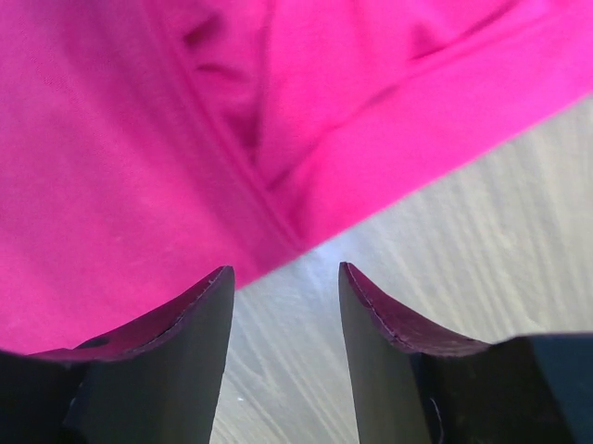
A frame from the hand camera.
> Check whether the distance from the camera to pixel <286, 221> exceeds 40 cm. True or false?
False.
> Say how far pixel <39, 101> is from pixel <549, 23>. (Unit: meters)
Approximately 0.243 m.
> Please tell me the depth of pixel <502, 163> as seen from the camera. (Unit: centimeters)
Approximately 20.6 cm.
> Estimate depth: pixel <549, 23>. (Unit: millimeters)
Approximately 178 mm.
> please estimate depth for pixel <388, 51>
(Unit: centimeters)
Approximately 15.6 cm.
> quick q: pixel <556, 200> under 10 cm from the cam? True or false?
False.
